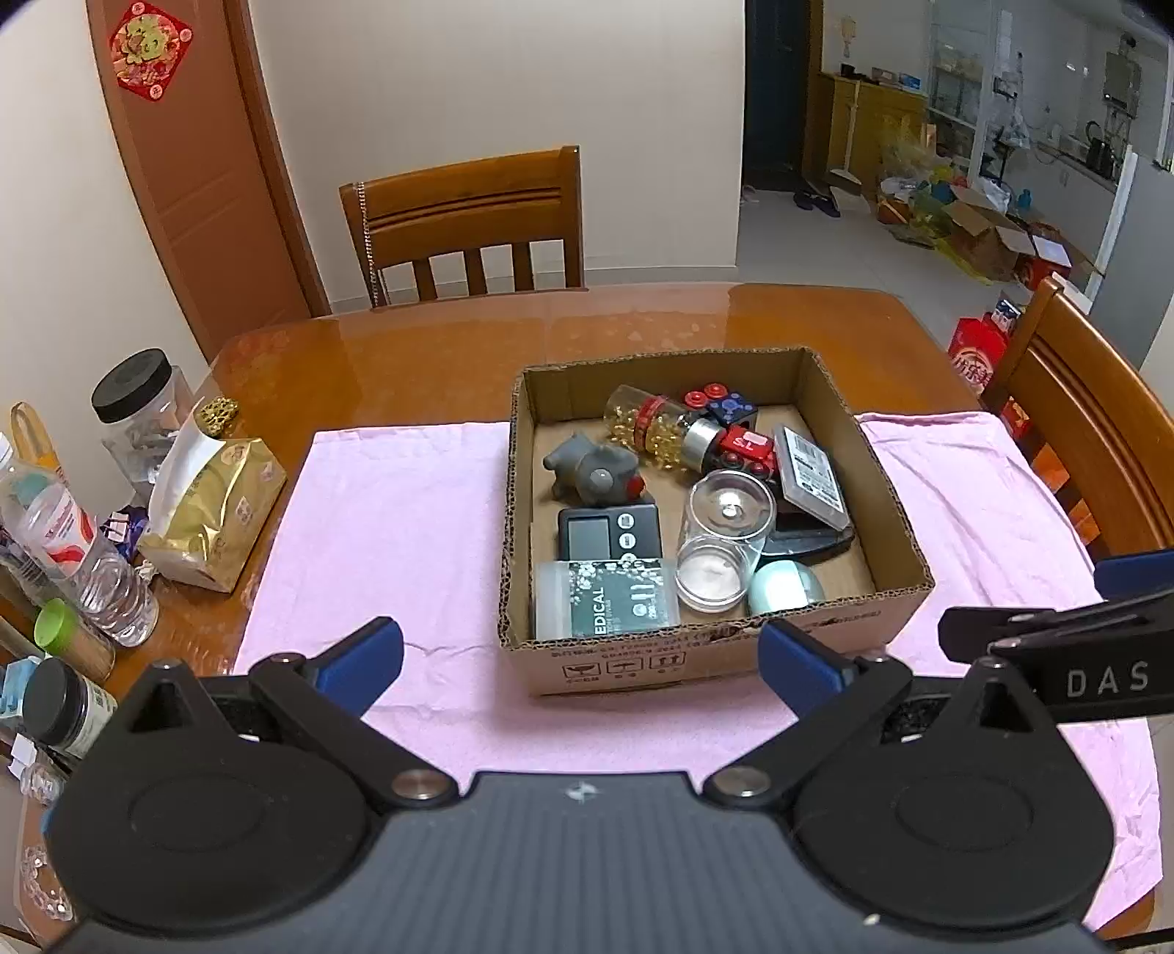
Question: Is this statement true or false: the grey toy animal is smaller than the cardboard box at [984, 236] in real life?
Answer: true

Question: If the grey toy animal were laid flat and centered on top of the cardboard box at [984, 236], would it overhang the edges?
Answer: no

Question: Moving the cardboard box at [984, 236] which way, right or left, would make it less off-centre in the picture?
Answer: left

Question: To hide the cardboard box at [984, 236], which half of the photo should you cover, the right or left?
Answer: right

